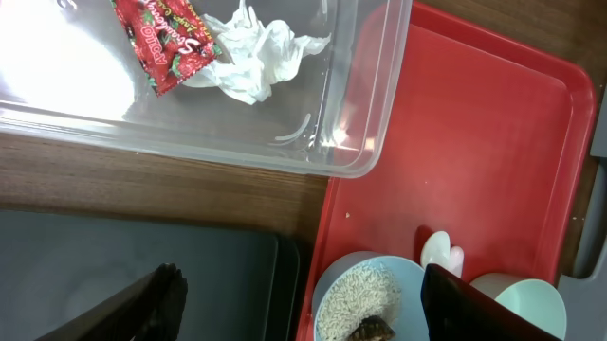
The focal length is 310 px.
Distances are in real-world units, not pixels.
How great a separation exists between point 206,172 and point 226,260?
0.079 meters

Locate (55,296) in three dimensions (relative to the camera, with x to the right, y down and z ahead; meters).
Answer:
(-0.193, 0.097, 0.237)

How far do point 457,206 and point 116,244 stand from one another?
0.326m

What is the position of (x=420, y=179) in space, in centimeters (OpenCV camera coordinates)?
(11.8, 0.8, 31.2)

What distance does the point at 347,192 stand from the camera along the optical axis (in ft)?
0.961

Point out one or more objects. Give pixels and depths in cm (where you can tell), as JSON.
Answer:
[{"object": "red serving tray", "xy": [474, 142], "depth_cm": 32.6}, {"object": "clear tub", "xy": [369, 113]}, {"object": "red wrapper", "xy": [162, 38], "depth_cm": 21.7}]

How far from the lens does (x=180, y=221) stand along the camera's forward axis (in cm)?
25.9

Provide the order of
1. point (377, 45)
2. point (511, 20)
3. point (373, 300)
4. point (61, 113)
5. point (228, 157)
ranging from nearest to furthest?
point (228, 157) < point (377, 45) < point (61, 113) < point (373, 300) < point (511, 20)

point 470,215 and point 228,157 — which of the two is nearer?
point 228,157

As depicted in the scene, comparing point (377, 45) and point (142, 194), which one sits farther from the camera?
point (142, 194)

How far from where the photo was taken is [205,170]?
0.261 meters

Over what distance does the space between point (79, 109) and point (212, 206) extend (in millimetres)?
125

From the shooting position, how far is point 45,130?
0.461 feet

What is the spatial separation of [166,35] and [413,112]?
227mm

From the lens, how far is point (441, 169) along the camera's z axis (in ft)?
1.042

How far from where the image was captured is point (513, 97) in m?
0.334

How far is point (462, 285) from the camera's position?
0.249 feet

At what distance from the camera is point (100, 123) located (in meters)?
0.235
